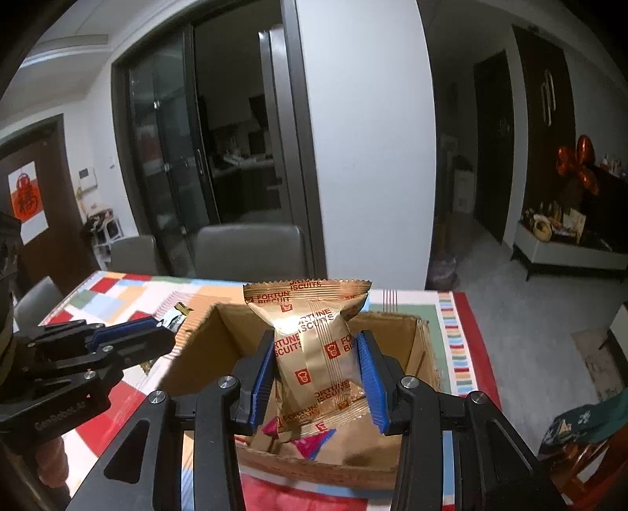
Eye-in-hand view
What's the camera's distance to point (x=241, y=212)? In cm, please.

About 346.4 cm.

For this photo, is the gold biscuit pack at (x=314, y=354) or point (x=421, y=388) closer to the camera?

Point (x=421, y=388).

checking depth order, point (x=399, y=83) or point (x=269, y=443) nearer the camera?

Point (x=269, y=443).

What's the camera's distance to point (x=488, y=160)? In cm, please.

About 212.4 cm.

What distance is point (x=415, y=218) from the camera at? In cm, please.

About 116.7 cm.

